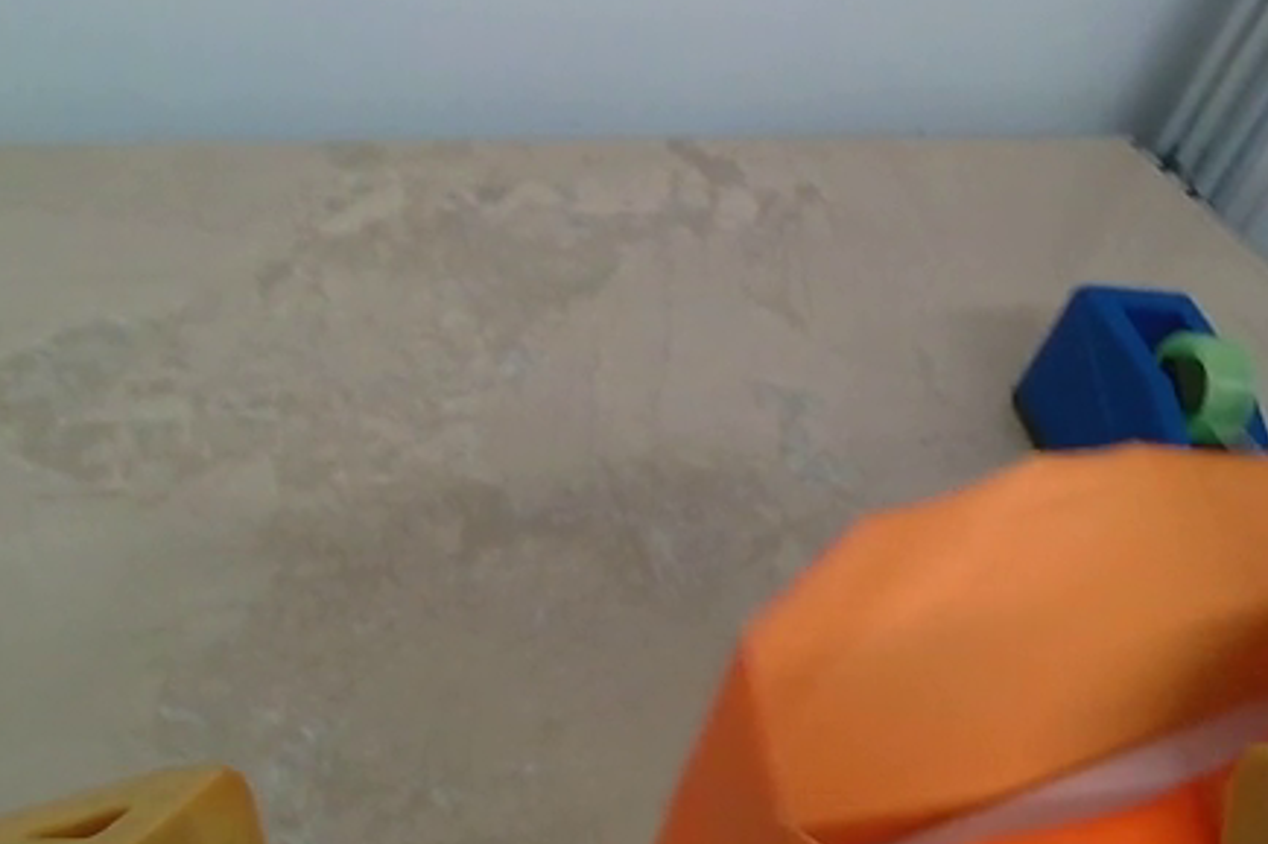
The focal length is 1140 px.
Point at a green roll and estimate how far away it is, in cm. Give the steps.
Position in the image: (1213, 375)
Edge pixels: (1182, 399), (1253, 372)
Size in pixels = √((1253 - 1182)² + (399 - 372)²) = 76 px
Actual size ≈ 2.8 cm
Distance = focal length · actual size / size in pixels = 1140 · 2.8 / 76 = 42.0 cm
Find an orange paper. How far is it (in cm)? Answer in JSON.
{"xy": [1006, 632], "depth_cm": 16.4}
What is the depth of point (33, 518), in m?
0.336
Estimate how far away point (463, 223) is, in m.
0.499
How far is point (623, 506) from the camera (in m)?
0.403
